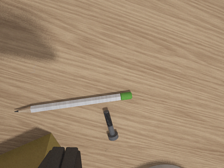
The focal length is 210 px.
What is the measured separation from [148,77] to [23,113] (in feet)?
0.43

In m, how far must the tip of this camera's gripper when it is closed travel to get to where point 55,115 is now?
0.11

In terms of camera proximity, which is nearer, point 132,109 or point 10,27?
point 10,27

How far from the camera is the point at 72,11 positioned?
180 mm

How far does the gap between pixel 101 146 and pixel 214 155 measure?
14.4cm

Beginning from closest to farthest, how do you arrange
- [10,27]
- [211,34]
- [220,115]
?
[10,27], [211,34], [220,115]

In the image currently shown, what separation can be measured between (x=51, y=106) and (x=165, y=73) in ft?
0.39

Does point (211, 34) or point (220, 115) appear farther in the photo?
point (220, 115)

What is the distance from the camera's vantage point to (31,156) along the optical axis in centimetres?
20.0

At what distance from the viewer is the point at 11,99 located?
0.676 feet

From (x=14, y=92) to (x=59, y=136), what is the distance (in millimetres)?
67

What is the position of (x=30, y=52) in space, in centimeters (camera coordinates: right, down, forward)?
(-7.4, -2.9, 19.0)

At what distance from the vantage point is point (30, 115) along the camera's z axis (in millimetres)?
215

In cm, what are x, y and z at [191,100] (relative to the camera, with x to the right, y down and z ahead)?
(8.7, 1.8, 22.8)

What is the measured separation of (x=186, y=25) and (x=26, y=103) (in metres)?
0.17

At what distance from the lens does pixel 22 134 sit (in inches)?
8.75

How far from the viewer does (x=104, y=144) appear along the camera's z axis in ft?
0.78

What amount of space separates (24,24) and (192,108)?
18.9 cm

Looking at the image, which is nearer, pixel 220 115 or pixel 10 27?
pixel 10 27

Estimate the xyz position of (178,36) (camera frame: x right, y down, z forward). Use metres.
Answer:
(0.064, -0.045, 0.199)

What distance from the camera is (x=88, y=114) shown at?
0.726 feet

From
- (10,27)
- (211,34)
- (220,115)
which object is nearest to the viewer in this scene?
(10,27)

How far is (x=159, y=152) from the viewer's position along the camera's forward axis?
25.1 centimetres

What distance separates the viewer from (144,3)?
0.18 metres

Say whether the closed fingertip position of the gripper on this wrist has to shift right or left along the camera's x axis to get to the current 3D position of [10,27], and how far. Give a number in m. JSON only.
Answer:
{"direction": "left", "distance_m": 0.063}

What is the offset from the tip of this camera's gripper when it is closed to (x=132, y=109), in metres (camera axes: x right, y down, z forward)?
(0.047, -0.010, 0.110)
